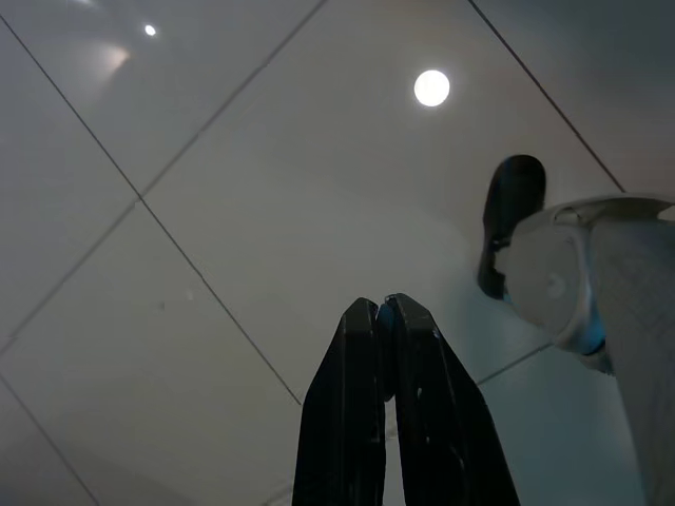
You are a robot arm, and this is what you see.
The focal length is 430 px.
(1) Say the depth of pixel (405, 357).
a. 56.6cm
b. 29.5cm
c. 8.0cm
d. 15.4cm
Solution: c.
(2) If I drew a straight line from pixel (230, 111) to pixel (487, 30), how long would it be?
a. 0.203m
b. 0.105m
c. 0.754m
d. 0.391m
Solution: d.
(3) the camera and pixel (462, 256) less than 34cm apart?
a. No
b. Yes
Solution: a.
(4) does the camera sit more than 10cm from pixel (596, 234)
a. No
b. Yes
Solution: b.
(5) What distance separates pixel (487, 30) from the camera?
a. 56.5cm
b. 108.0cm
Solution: a.
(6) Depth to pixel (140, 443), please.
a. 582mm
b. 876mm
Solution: b.
